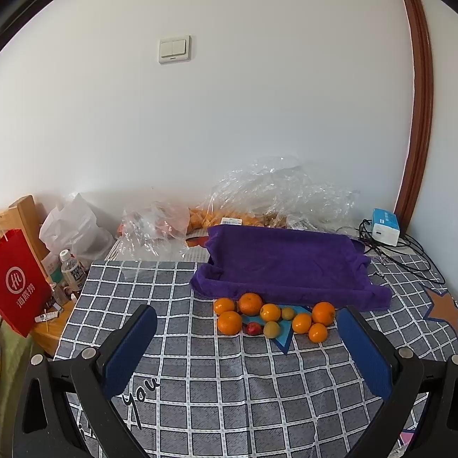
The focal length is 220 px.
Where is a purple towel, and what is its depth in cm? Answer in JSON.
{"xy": [295, 267], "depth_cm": 46.0}
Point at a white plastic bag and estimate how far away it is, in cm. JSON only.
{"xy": [70, 228], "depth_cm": 46.4}
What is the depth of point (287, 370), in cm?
27.0
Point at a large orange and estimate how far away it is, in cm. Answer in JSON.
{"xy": [228, 323], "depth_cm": 31.6}
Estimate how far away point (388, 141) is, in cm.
55.1
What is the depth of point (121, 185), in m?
0.581
